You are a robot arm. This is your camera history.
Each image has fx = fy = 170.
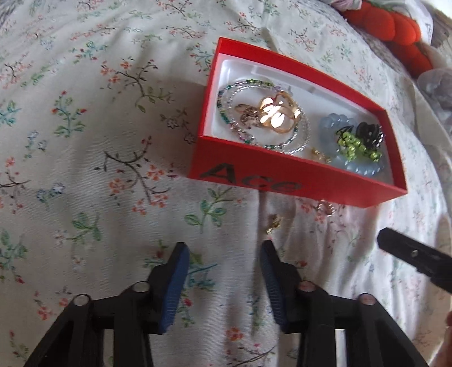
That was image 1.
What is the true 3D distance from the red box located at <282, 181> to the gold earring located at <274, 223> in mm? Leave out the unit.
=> 36
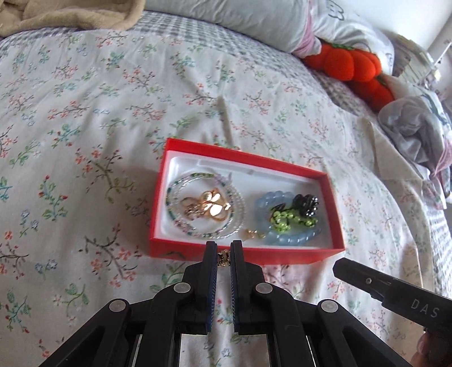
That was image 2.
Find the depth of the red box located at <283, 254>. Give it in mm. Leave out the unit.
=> 166
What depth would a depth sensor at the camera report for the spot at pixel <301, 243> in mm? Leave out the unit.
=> 181
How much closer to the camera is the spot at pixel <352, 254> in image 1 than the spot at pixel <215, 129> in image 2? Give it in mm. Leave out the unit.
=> 119
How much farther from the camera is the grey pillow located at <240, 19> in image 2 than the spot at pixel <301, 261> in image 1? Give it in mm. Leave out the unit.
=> 326
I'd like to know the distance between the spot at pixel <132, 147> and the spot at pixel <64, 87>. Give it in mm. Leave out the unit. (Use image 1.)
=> 101
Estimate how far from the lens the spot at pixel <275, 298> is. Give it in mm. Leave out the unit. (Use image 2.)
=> 70
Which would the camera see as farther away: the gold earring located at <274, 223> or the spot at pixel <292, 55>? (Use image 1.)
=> spot at pixel <292, 55>
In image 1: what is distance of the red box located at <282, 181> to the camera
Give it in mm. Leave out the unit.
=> 136
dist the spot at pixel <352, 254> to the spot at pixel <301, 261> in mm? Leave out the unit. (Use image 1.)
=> 59
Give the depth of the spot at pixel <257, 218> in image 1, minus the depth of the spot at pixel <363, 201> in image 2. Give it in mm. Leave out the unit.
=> -176
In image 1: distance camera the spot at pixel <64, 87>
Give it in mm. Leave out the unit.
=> 126
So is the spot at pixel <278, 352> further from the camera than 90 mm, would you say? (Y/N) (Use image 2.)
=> N
